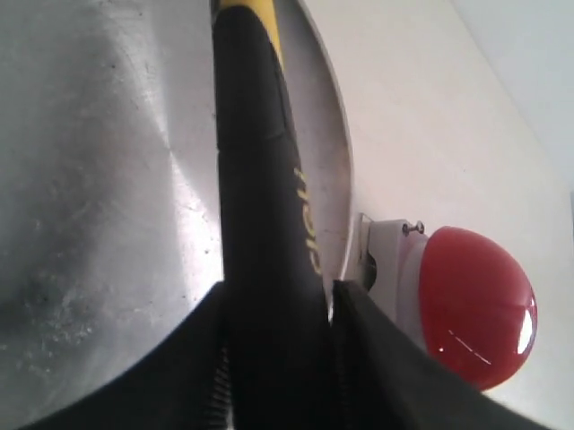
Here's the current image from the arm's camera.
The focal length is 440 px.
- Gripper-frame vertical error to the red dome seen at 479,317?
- Down by 6.2 cm.
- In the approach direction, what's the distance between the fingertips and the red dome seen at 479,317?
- About 8.5 cm.
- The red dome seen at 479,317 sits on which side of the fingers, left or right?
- Right.
